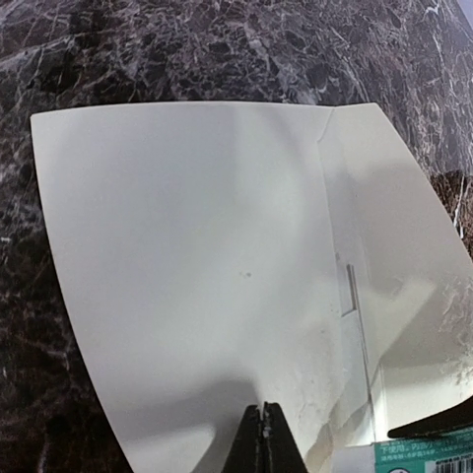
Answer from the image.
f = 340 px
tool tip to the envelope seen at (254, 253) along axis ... 0.027 m
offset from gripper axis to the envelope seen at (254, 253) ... left by 0.003 m, then up by 0.042 m
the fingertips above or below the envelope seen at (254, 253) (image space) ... below
